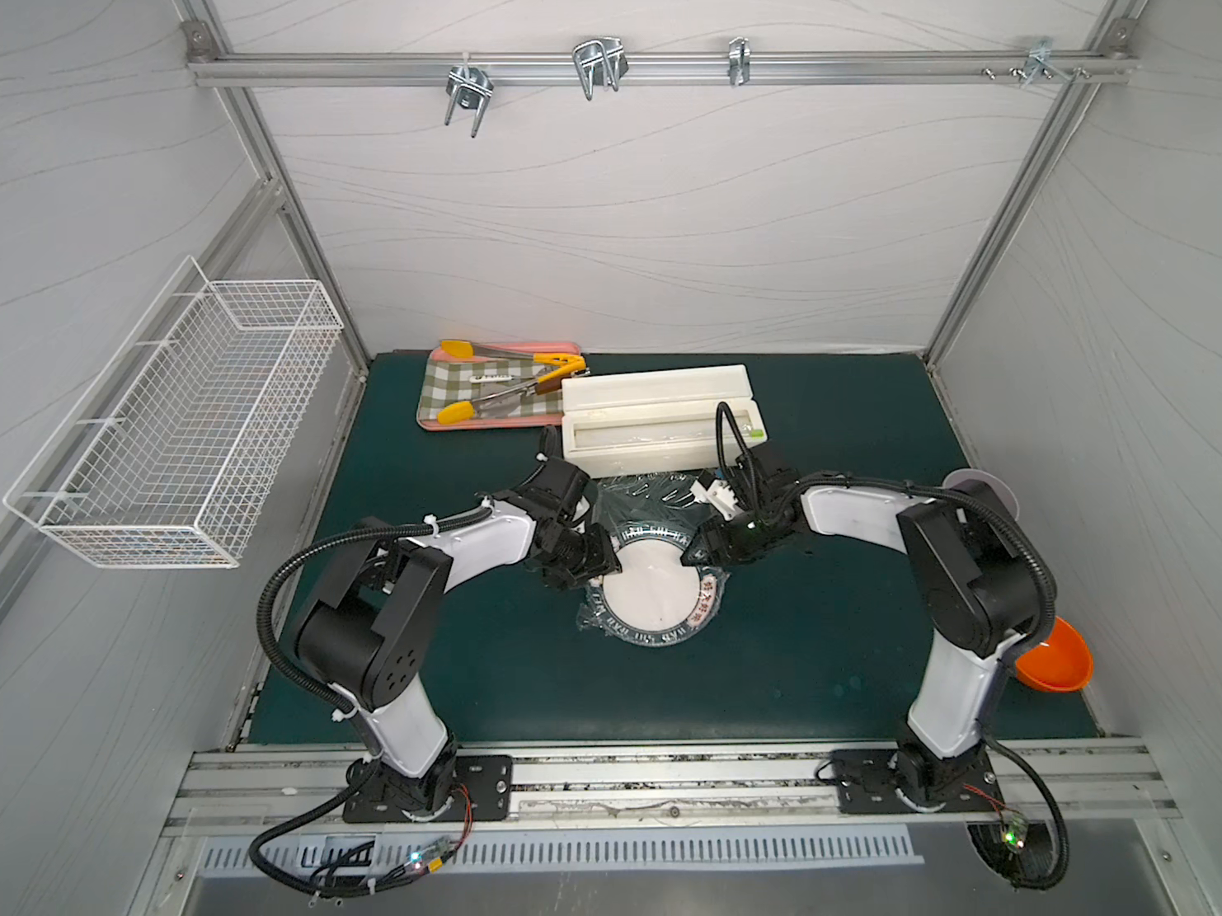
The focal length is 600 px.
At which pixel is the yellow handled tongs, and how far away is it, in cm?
(549, 371), 116.4 cm
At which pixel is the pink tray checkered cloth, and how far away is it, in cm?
(495, 387), 117.2 cm
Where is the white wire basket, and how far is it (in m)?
(164, 460), 0.680 m
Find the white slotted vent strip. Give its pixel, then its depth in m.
(904, 843), 0.713 m
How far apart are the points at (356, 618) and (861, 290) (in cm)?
103.8
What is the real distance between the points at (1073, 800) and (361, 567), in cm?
88.3
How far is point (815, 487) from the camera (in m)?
0.696
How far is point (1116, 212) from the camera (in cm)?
82.9
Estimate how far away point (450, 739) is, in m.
0.655
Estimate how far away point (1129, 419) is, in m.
0.801
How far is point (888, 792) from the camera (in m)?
0.738
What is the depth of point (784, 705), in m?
0.813
